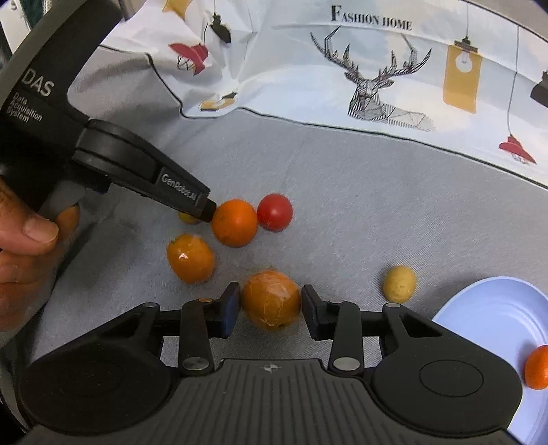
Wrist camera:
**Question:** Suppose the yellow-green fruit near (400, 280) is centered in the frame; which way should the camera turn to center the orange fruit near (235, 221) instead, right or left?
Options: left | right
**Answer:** left

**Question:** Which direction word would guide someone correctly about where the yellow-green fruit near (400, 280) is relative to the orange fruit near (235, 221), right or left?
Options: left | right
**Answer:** right

